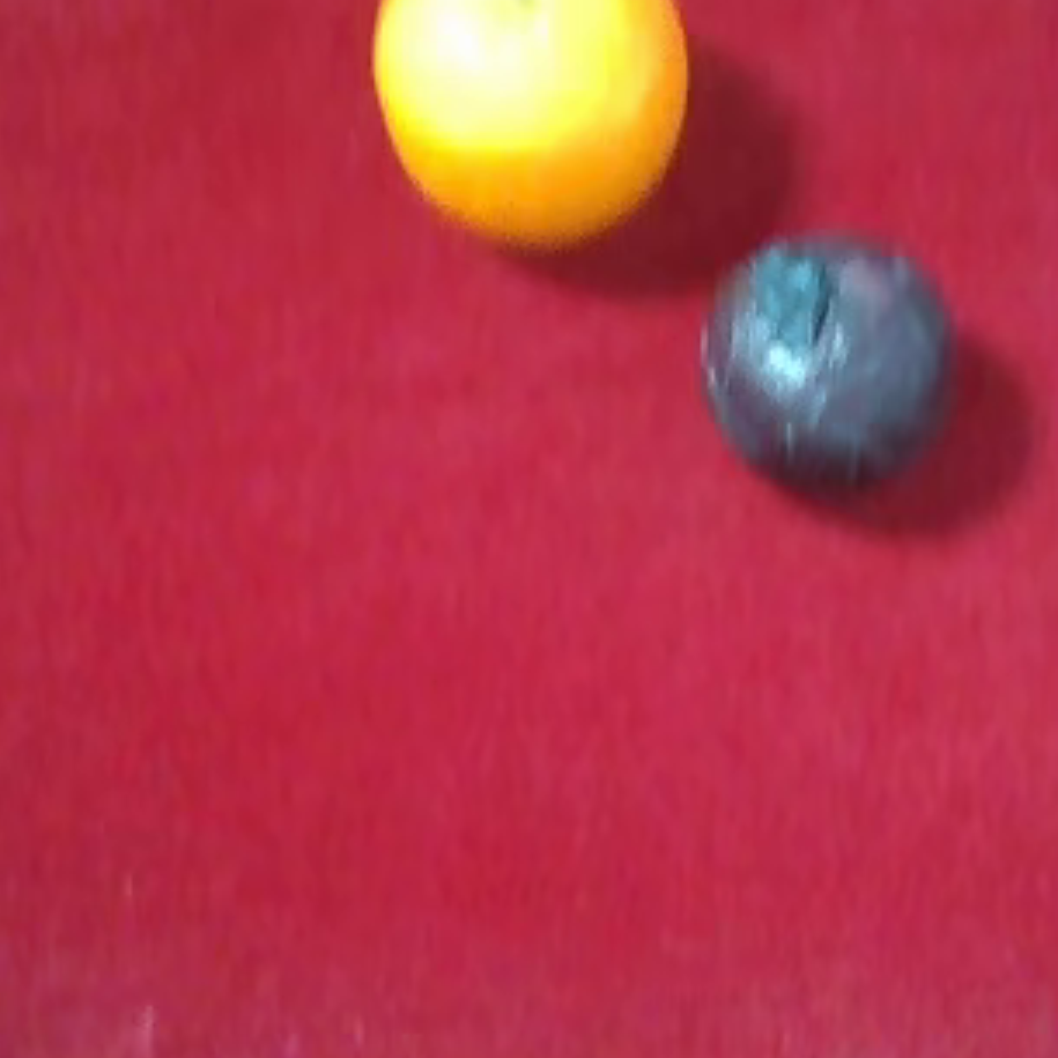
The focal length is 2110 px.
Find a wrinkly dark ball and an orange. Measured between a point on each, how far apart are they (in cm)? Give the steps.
Wrinkly dark ball: pixel (823, 334), depth ≈ 46.3 cm
Orange: pixel (532, 50), depth ≈ 46.8 cm
Difference across the image ≈ 9.0 cm
Depth difference = 46.8 - 46.3 = 0.5 cm
Distance = √(difference across the image² + depth difference²) = √(9.0² + 0.5²) = 9.0 cm
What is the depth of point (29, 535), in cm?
50.2
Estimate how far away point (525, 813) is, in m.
0.478
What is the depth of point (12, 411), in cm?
51.4
